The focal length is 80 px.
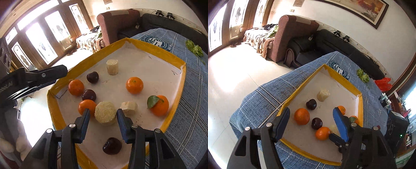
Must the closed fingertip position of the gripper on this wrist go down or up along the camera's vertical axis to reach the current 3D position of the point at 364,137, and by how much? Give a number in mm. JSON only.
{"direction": "down", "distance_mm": 18}

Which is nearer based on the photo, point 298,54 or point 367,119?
point 367,119

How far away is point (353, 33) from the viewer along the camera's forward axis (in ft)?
4.13

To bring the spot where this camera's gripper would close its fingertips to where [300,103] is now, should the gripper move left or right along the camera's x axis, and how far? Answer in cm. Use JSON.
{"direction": "left", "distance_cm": 2.9}

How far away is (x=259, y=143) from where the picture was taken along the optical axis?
11.2cm

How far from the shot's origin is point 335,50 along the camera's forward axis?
1.40 metres

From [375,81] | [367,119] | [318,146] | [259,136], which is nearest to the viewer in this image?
[259,136]

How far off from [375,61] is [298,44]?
5.471 ft

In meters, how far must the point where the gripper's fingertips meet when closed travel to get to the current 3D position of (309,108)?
0.07

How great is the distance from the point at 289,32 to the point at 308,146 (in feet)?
4.50

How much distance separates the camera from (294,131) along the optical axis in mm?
155

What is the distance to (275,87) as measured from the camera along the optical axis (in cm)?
20.4

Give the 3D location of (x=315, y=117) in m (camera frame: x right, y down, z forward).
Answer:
(0.009, 0.079, 0.202)

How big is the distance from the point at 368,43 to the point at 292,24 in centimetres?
154.7

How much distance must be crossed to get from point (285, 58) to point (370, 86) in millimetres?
1407

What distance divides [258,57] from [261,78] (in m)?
0.62

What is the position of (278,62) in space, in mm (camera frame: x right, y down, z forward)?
(-672, -504, 1441)

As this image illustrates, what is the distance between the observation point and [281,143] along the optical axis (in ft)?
0.40

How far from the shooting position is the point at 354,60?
1.35m

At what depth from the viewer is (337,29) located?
137.0 centimetres

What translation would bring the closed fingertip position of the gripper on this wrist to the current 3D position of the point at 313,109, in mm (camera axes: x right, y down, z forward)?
(4, 25, 76)

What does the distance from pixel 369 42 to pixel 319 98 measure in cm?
183.5

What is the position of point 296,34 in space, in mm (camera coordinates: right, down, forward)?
(-263, -915, 1162)

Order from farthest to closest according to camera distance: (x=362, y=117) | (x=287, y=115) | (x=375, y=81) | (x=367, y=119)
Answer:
(x=375, y=81) → (x=367, y=119) → (x=362, y=117) → (x=287, y=115)

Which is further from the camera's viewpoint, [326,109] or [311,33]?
[311,33]

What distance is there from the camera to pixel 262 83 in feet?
3.35

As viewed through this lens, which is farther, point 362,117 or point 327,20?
point 327,20
